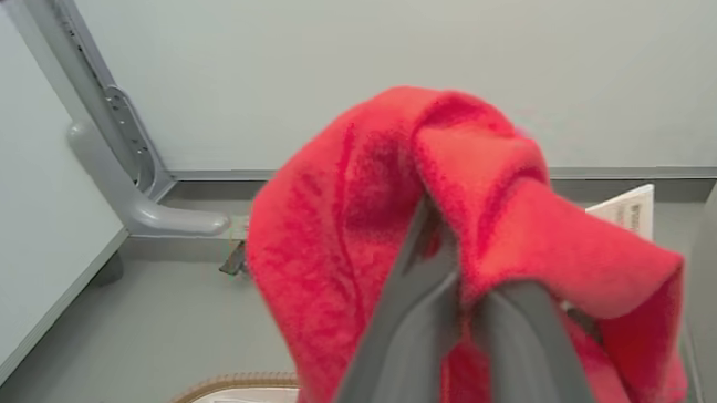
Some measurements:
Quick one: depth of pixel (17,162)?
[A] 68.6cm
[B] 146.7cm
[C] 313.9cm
A
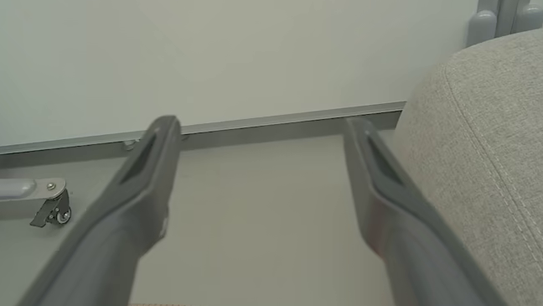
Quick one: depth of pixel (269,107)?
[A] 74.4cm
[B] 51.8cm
A
